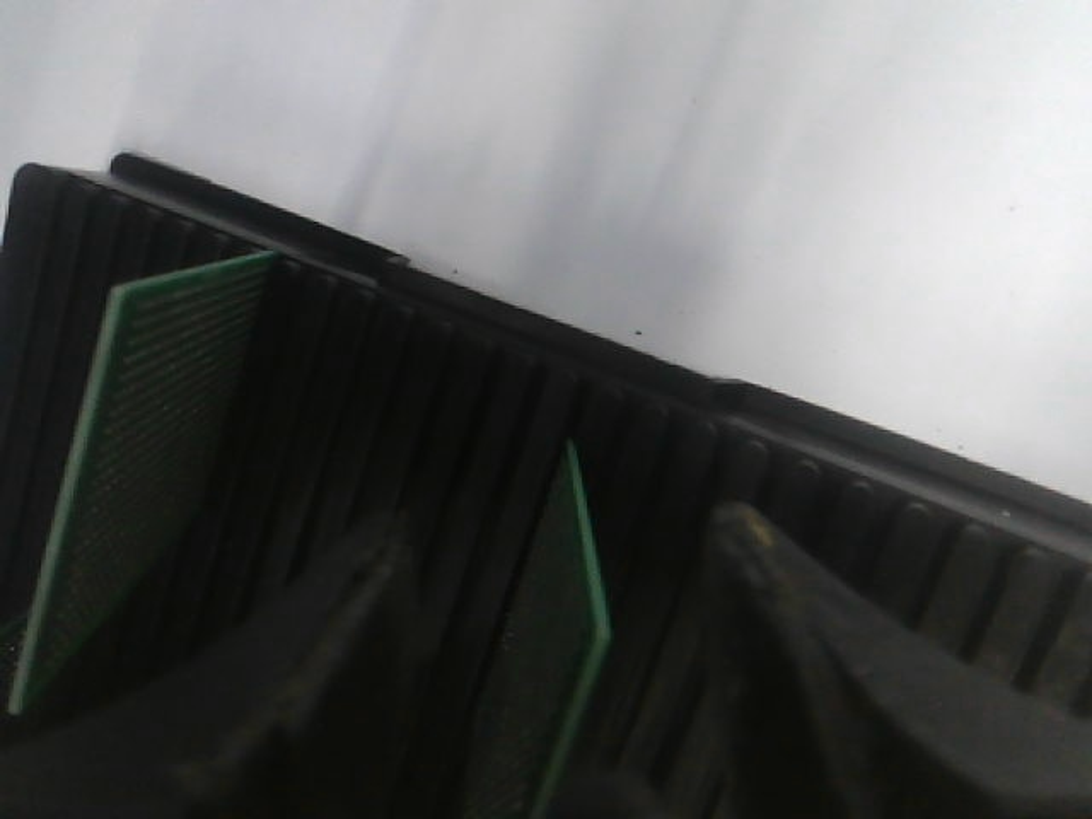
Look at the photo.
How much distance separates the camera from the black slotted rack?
The depth is 17.7 cm.

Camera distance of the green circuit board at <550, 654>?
The camera is 11.3 cm from the green circuit board at <550, 654>.

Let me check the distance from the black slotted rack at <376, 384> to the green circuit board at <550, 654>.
Just about 8.2 cm.

